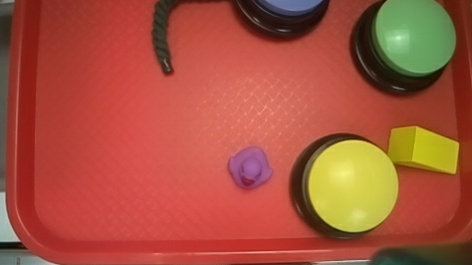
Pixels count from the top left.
**Question:** If the aim is to nudge the yellow block at pixel (425, 149) so it ends up nearer the yellow-topped button at pixel (348, 186), should the gripper contact the yellow block at pixel (425, 149) on its right or left side from the camera's perspective?
**Answer:** right

**Question:** To centre the yellow-topped button at pixel (348, 186) in the shot, which way should the camera pan, left or right?
**Answer:** right

